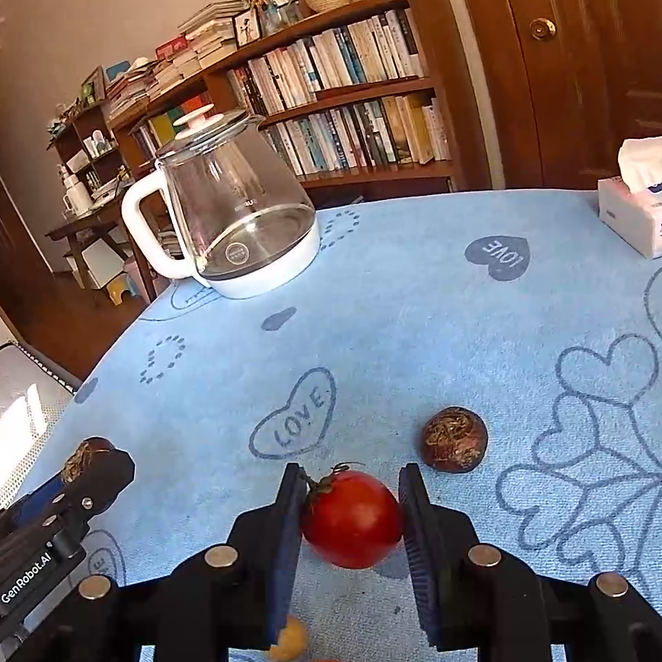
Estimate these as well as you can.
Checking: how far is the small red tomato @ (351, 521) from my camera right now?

10.9 cm

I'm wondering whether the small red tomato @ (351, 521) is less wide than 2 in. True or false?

true

